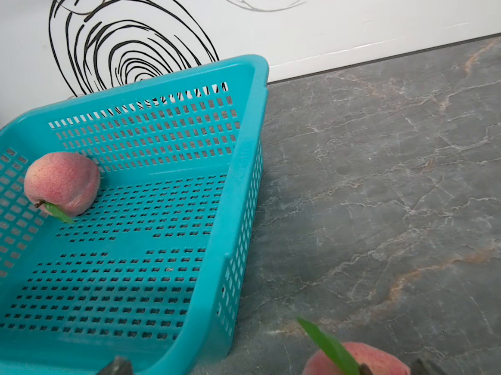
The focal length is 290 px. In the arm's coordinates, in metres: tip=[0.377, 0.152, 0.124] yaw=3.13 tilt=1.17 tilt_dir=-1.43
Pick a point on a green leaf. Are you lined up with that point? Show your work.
Green leaf: pixel (327, 342)
Where the gripper would land if lowered straight down: (315, 369)
Gap right in the image ≈ 0.010 m
Gap up in the image ≈ 0.007 m
Image right, in the arm's axes = (cos(yaw), sin(yaw)) = (cos(3.13), sin(3.13)) = (-1.000, 0.012)
Image up, in the arm's axes = (-sin(yaw), cos(yaw)) = (-0.012, -1.000)
Move = gap right · image right + gap up · image up = 0.010 · (-1.000, 0.012) + 0.007 · (-0.012, -1.000) = (-0.010, -0.007) m
Target = tip + move = (0.377, 0.152) + (-0.010, -0.007) = (0.367, 0.145) m
Distance to move = √((-0.010)² + (-0.007)²) = 0.012 m
Lined up (within 0.02 m)? 0.012 < 0.02, so yes
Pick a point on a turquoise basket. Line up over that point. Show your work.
Turquoise basket: pixel (8, 297)
Where the gripper would land if lowered straight down: (315, 369)
Gap right in the image ≈ -0.347 m
Gap up in the image ≈ 0.079 m
Image right, in the arm's axes = (cos(yaw), sin(yaw)) = (cos(3.13), sin(3.13)) = (-1.000, 0.012)
Image up, in the arm's axes = (-sin(yaw), cos(yaw)) = (-0.012, -1.000)
Move = gap right · image right + gap up · image up = -0.347 · (-1.000, 0.012) + 0.079 · (-0.012, -1.000) = (0.346, -0.083) m
Target = tip + move = (0.377, 0.152) + (0.346, -0.083) = (0.723, 0.069) m
Distance to move = √(0.346² + (-0.083)²) = 0.356 m
Lined up already (within 0.02 m)? 0.356 ≥ 0.02, so no
